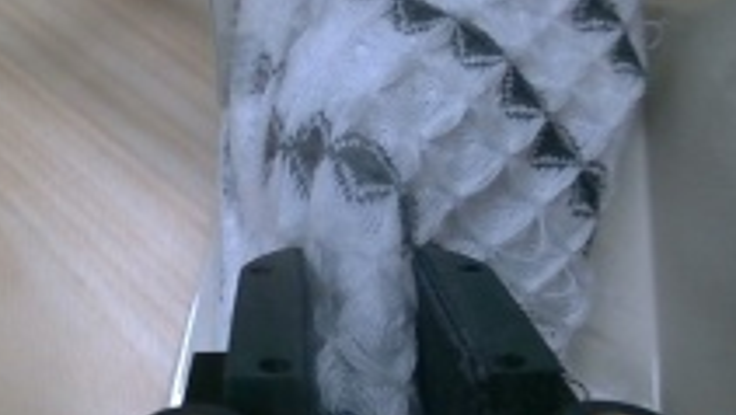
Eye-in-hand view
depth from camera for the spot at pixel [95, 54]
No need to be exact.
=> Its depth is about 17 cm.
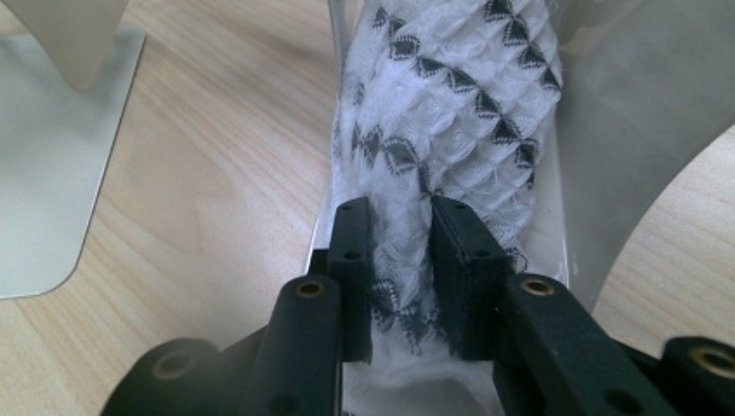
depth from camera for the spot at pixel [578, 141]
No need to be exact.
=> Its depth is about 14 cm.
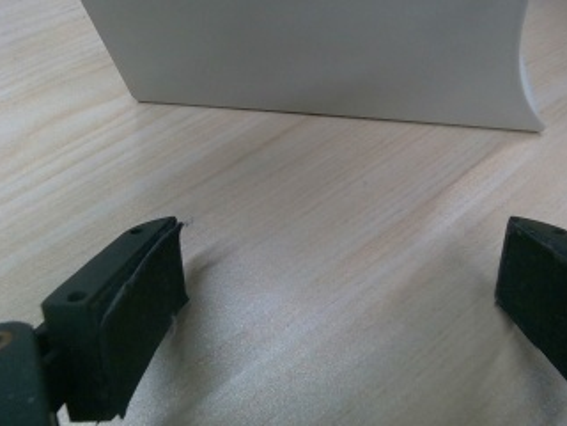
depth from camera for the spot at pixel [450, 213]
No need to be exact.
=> Its depth is about 11 cm.
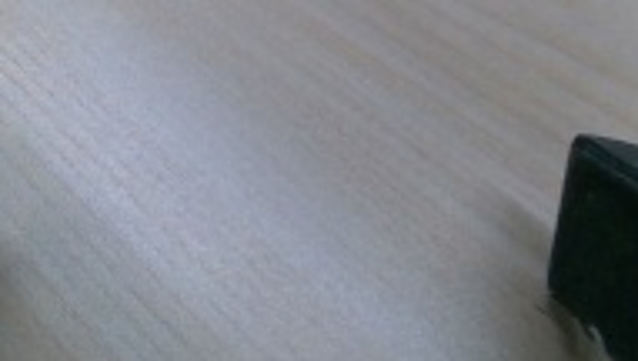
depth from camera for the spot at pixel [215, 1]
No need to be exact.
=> Its depth is about 12 cm.
